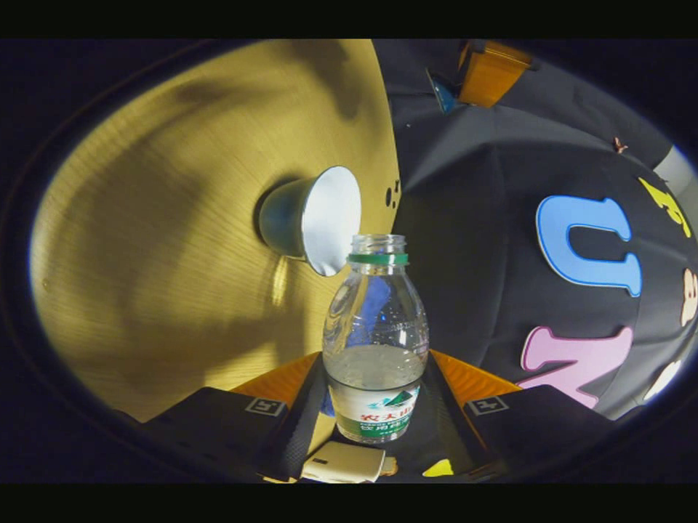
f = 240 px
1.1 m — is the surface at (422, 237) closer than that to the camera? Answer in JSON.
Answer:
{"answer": true}
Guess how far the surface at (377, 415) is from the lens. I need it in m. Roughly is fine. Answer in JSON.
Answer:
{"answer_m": 0.11}
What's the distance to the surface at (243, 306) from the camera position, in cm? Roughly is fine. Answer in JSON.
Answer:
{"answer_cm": 14}
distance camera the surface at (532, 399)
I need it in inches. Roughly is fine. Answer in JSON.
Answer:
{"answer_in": 2}
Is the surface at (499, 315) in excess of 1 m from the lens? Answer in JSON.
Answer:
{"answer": false}
